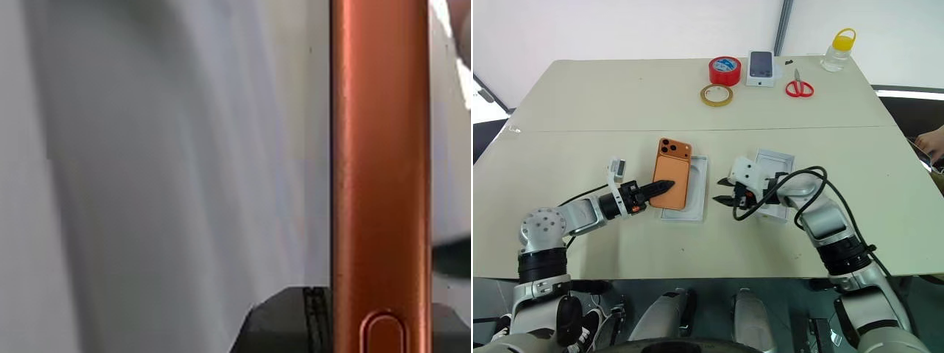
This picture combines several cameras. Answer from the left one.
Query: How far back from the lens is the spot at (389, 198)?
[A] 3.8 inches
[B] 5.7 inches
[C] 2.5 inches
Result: [C]
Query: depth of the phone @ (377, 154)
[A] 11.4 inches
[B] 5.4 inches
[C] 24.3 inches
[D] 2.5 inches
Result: [D]
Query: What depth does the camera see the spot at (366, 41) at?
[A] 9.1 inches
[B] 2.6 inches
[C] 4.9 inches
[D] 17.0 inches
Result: [B]
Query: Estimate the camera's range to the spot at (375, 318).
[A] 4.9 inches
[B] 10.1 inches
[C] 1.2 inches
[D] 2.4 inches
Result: [D]
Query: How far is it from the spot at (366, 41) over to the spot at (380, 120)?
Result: 0.3 inches
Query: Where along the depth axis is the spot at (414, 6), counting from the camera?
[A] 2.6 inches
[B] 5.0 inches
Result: [A]
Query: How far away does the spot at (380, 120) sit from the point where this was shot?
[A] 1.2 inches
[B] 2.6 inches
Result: [B]
